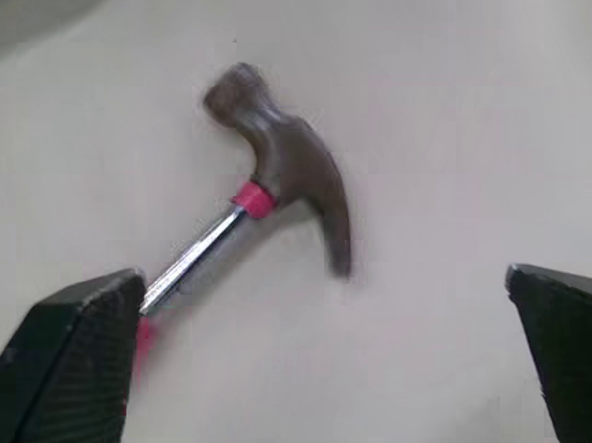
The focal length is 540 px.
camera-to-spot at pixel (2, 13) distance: 157 millimeters.
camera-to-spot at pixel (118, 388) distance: 84 millimeters.
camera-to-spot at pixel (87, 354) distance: 71 millimeters.
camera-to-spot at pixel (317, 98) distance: 182 millimeters.
